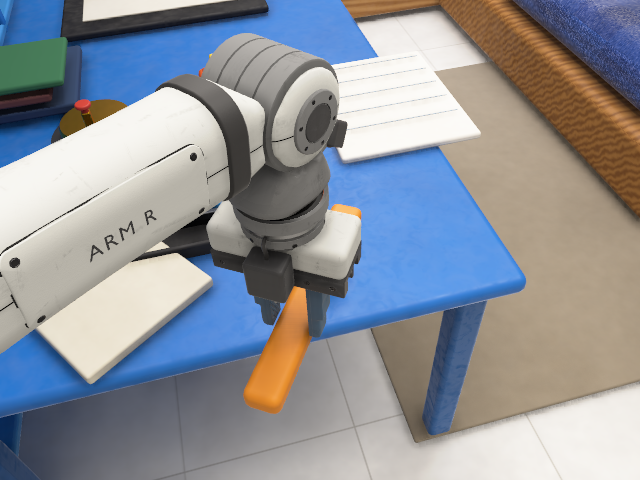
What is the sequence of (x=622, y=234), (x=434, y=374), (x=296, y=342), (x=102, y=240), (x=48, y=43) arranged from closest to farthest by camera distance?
(x=102, y=240) < (x=296, y=342) < (x=434, y=374) < (x=48, y=43) < (x=622, y=234)

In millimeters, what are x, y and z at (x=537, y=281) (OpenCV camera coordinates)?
(763, 146, 2011)

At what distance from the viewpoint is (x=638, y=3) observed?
2350 mm

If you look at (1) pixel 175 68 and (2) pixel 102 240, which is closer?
(2) pixel 102 240

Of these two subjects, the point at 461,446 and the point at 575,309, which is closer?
the point at 461,446

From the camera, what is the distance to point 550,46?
8.427 ft

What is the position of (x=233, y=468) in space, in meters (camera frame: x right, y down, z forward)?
(-0.243, 0.643, 1.613)

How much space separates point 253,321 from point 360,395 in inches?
32.31

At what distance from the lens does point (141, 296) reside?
1.059 m

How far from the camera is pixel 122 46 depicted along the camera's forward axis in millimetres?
1771

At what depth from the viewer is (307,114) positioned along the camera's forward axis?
32.7 centimetres

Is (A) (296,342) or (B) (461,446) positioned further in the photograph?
(B) (461,446)

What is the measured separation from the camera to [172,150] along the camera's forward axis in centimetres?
27.5

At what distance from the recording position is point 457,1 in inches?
127.14

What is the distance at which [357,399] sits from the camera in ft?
5.725

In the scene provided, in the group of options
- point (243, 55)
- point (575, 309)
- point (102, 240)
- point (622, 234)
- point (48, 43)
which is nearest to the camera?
point (102, 240)

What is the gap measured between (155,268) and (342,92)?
0.713 metres

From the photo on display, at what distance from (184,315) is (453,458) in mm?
961

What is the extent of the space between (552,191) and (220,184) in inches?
88.91

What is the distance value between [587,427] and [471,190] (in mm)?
1026

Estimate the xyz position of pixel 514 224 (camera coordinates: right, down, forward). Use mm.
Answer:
(749, -60, 2206)

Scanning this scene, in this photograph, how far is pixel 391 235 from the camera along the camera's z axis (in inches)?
46.41

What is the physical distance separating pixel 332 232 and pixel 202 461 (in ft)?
4.622
